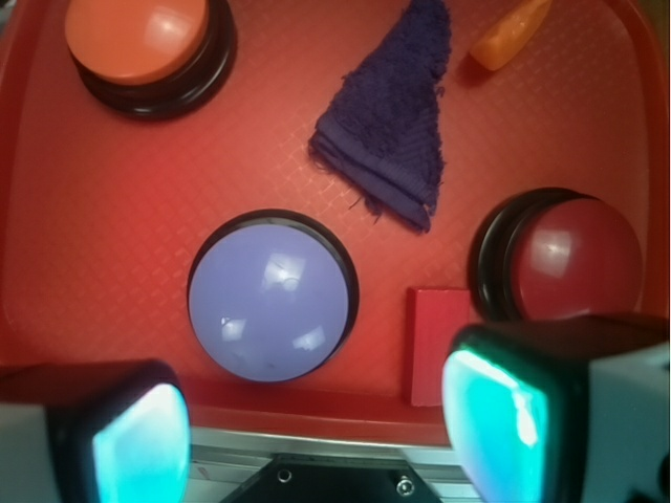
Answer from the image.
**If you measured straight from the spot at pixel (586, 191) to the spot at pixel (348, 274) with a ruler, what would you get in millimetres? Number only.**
150

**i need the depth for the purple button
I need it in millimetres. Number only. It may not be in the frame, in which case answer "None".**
148

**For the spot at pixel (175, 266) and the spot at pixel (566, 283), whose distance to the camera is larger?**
spot at pixel (175, 266)

